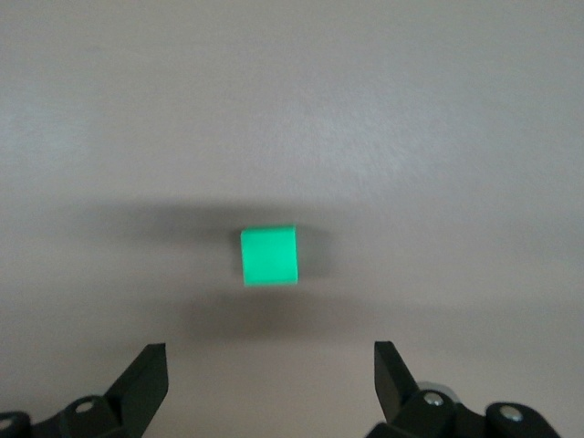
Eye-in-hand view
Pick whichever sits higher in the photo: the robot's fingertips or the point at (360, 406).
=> the robot's fingertips
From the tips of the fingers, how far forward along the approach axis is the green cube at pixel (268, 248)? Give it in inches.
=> 2.8
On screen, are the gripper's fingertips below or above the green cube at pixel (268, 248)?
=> below
